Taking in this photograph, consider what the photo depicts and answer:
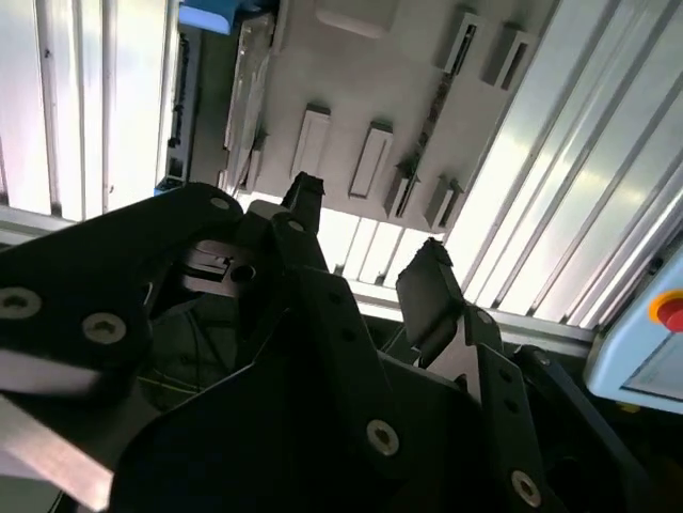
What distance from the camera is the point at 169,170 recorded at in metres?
0.169

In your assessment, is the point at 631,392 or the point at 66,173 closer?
the point at 66,173

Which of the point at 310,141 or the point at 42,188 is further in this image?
the point at 42,188

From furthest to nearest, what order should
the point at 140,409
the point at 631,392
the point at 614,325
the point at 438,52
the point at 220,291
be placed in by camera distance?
the point at 631,392
the point at 614,325
the point at 438,52
the point at 220,291
the point at 140,409

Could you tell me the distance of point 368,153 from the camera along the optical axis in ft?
1.022

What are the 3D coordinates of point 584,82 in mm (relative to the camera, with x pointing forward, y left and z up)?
(307, -179, 126)

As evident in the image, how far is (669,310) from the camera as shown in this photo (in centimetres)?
36.8

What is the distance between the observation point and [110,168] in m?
0.327

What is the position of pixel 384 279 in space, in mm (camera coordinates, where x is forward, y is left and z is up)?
(393, -42, -23)

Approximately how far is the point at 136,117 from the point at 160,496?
0.313 metres

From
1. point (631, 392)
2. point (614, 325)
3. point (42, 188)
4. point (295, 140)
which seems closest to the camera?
point (295, 140)

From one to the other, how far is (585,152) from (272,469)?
1.181ft

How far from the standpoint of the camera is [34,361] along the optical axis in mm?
54

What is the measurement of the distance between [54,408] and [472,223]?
34.7 centimetres

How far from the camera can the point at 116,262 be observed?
0.073 meters

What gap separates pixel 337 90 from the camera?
0.964 ft

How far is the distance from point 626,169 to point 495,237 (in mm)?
116

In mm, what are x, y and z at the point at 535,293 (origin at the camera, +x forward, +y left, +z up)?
(407, -189, -37)

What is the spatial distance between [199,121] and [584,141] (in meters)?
0.302

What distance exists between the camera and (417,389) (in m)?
0.086

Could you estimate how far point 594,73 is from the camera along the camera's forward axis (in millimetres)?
304

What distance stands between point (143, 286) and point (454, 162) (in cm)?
29.0

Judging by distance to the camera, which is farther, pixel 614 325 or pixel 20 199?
pixel 614 325
